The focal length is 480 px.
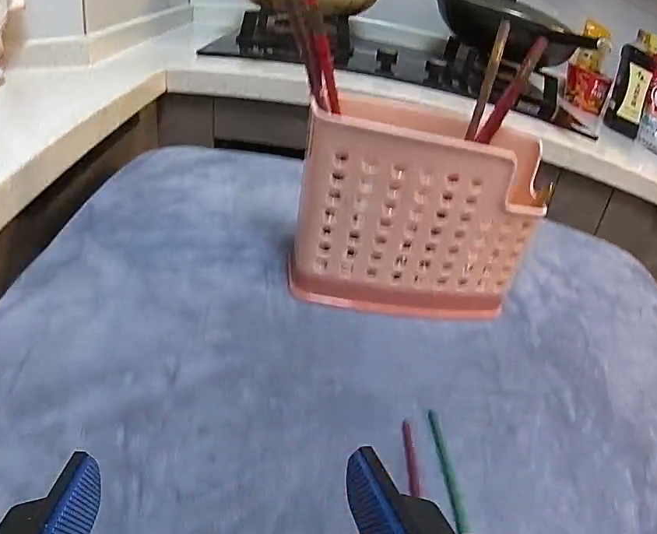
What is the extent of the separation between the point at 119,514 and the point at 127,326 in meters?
0.142

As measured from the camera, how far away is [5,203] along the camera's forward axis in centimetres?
35.2

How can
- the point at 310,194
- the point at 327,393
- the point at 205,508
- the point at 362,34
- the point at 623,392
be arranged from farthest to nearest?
the point at 362,34
the point at 623,392
the point at 310,194
the point at 327,393
the point at 205,508

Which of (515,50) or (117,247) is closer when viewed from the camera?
(117,247)

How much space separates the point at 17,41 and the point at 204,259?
0.647 m

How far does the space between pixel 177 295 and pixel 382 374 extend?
0.160 metres

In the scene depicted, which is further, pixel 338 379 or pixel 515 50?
pixel 515 50

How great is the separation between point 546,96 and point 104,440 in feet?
3.328

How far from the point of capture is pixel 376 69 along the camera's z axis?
2.689 feet

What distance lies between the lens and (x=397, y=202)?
32.1cm

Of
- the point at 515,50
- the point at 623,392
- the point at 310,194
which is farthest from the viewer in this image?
the point at 515,50

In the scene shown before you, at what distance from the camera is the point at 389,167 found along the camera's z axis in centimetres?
30.5

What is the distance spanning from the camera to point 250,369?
0.301 metres

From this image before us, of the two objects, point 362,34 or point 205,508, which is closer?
point 205,508

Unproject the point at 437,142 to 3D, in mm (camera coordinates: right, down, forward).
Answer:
(71, -78, 291)

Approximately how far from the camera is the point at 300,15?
11.55 inches

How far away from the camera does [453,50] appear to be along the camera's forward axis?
1.037 meters

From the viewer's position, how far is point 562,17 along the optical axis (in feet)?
3.584

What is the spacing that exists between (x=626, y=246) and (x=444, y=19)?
57.6 cm

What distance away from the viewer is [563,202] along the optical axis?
2.602 feet

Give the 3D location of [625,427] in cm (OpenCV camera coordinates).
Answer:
(25.4, 11.7, 32.6)

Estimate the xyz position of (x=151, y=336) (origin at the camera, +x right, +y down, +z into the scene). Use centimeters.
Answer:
(-11.9, 4.6, 30.6)

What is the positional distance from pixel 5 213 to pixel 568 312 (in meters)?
0.536
